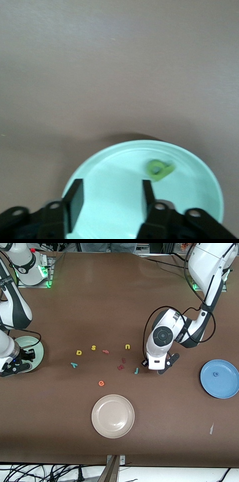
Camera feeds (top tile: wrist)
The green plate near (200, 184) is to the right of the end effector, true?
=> Yes.
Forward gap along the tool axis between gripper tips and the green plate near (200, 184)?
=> Roughly 7.3 cm.
